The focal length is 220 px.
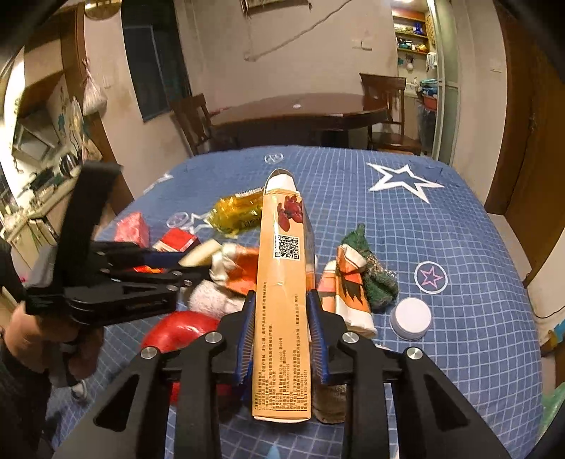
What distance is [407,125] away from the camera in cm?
227.3

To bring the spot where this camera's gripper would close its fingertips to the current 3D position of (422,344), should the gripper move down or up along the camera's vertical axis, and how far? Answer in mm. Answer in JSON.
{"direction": "down", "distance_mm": 53}

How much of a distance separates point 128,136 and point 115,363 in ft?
5.32

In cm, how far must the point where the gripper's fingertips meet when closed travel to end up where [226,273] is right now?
5.9

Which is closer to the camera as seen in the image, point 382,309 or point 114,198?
point 382,309

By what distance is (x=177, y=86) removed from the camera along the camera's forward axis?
155.5cm

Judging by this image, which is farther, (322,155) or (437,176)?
(322,155)

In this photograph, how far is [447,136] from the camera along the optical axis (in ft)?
5.28

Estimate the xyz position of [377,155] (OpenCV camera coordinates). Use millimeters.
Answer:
(211, -189, 426)

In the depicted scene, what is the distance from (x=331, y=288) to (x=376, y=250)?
0.10 meters

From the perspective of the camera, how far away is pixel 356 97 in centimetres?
128.5

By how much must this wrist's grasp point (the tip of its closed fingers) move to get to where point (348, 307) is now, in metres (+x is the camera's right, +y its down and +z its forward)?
(0.046, 0.012, 0.018)

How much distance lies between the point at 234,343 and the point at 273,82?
2.25m

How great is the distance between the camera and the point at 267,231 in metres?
0.13

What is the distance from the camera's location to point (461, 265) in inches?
7.39

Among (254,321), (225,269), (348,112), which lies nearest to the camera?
(254,321)

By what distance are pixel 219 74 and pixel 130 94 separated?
106.0 centimetres

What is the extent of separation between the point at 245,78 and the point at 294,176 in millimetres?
2036

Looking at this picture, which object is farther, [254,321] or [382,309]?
[382,309]

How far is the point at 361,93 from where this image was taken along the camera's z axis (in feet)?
5.10

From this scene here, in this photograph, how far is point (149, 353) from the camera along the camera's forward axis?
60 mm

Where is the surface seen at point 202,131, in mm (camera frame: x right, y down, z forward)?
(-739, -1005, 1722)

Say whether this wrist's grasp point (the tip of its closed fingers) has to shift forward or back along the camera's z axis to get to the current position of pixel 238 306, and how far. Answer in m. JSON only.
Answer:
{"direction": "forward", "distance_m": 0.024}

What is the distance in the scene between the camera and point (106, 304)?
0.10 m

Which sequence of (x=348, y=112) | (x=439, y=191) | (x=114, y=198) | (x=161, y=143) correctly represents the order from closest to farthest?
(x=439, y=191) → (x=348, y=112) → (x=114, y=198) → (x=161, y=143)

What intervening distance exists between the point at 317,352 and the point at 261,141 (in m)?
1.07

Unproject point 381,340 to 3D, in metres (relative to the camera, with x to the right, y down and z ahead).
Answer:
(0.084, 0.086, 0.157)
